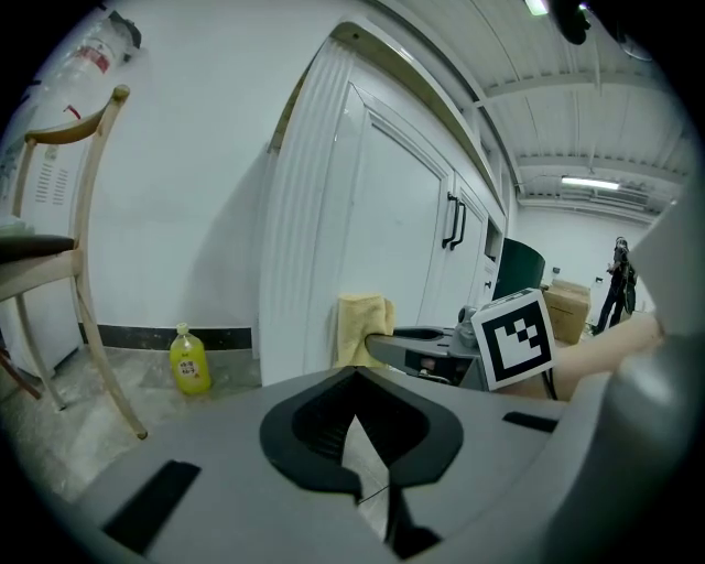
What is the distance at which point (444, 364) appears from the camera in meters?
0.14

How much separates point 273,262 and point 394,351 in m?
0.15

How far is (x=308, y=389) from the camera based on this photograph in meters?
0.07

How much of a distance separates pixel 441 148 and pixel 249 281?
26.81 inches

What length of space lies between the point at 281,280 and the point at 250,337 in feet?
1.91

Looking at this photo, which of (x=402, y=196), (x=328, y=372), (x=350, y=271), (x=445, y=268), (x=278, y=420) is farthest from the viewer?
(x=445, y=268)

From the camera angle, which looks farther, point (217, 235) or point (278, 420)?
point (217, 235)

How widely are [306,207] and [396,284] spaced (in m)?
0.18

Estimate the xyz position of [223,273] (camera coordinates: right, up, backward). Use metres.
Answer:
(-0.454, 0.032, -0.493)

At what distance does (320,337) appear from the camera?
20.0 centimetres

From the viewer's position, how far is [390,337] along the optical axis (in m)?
0.19

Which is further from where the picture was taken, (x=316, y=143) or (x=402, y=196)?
(x=402, y=196)

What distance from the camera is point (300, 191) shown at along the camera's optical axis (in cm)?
14.9

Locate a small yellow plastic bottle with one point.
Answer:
[190, 360]

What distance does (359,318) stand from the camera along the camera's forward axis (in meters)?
0.20

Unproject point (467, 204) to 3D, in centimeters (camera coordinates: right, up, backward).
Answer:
(30.1, 20.8, -36.5)

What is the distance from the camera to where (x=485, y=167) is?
1.193 feet

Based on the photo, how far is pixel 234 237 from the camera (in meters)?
0.49
